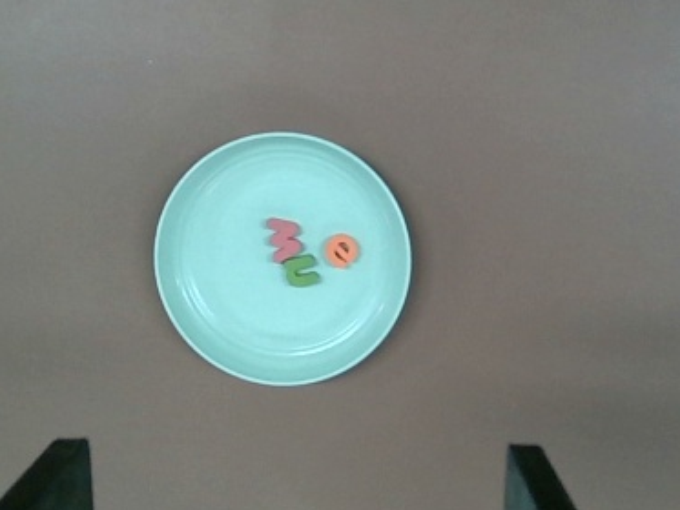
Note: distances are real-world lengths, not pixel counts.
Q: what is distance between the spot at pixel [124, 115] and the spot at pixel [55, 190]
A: 3.3 in.
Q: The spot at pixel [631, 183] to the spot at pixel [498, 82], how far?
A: 5.1 in.
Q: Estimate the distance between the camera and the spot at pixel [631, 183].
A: 21.4 in.
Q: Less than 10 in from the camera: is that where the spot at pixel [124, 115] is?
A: Nope.
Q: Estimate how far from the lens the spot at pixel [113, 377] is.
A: 23.6 in.
